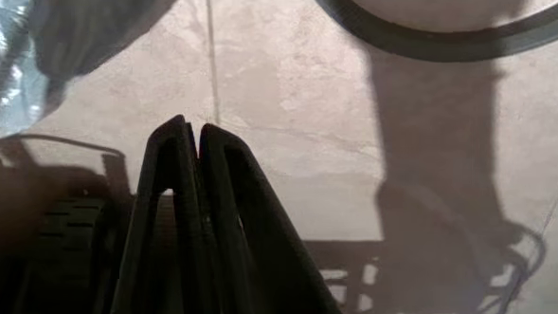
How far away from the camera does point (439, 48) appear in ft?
1.556

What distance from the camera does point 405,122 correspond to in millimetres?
533

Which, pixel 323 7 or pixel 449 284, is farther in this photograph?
pixel 449 284

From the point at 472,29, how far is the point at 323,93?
11.3cm

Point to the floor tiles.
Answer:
(198, 129)

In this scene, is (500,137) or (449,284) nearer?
(500,137)

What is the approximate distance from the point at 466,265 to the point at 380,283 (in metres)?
0.084

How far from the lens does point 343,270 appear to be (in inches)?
25.91

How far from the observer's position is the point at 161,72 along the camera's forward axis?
476 mm

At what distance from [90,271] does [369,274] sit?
0.294 metres

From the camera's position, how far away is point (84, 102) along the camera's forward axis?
19.32 inches

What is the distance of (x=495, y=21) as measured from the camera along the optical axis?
463 millimetres

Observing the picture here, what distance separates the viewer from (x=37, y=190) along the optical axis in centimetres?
55.5

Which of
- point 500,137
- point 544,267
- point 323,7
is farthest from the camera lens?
point 544,267

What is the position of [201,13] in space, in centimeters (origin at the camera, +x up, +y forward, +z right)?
(10.4, 44.5, -5.8)

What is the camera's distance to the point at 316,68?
0.489m

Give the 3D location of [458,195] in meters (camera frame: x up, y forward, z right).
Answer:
(-0.035, 0.592, 0.155)

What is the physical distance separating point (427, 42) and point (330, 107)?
90 millimetres
